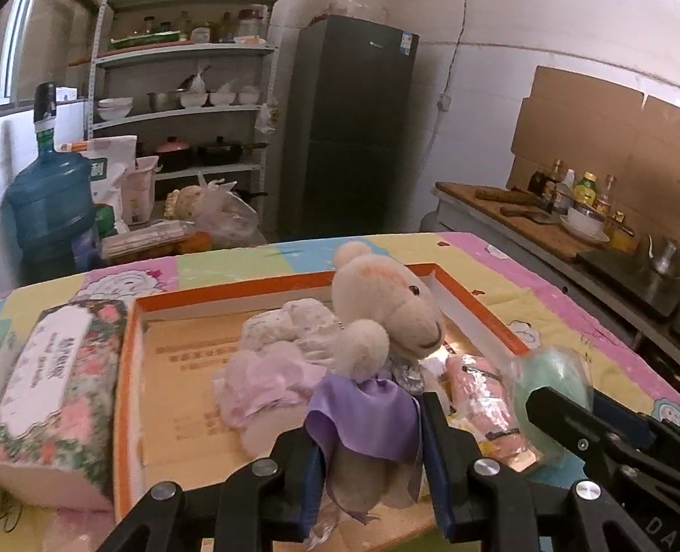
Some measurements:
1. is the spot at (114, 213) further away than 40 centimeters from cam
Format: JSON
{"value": true}
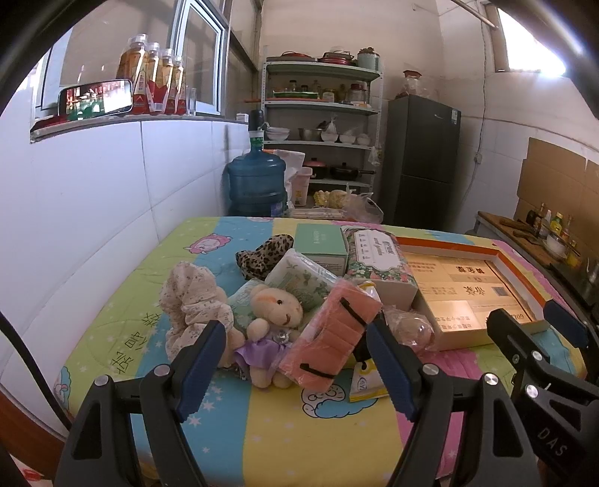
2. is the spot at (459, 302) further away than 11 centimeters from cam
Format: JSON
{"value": true}
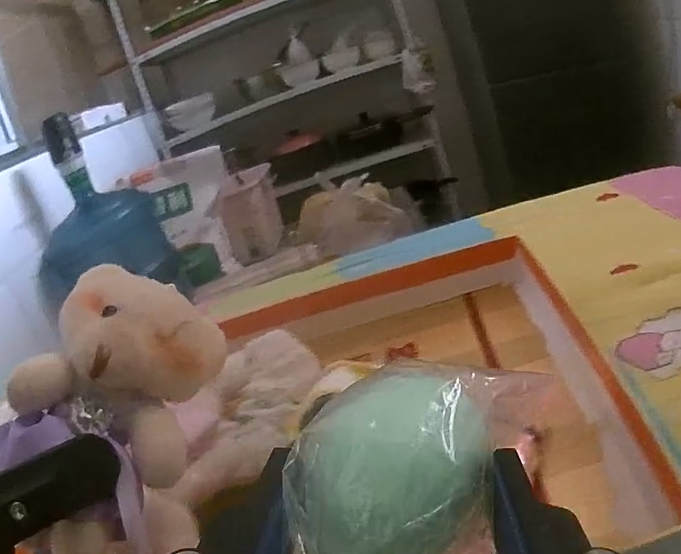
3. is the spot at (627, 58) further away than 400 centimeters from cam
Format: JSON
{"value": false}
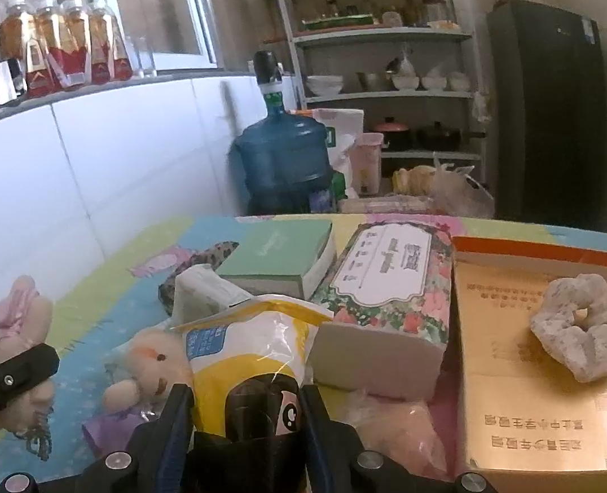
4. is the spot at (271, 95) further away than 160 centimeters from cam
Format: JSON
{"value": false}
